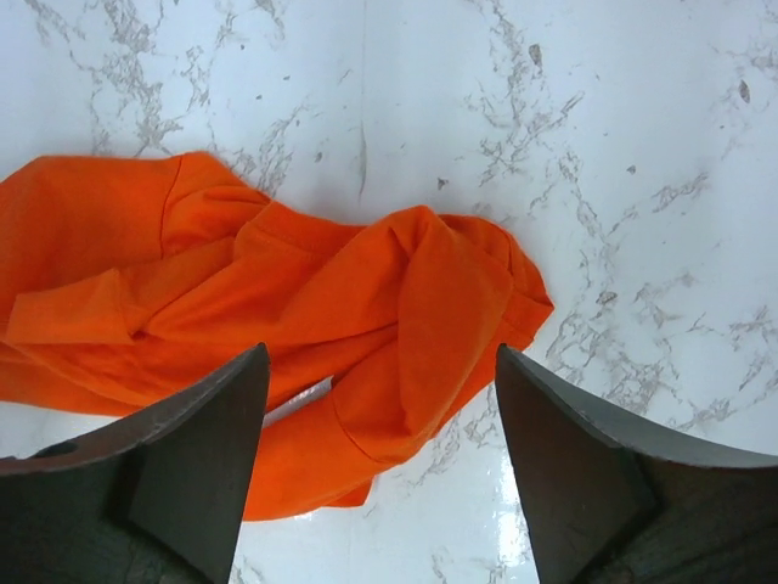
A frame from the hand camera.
**To grab the bright orange-red cloth t-shirt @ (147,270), do I steer left or right?**
left

**What's the approach distance from the fingertips to the bright orange-red cloth t-shirt? Give it in millimetres. Digits only.**
117

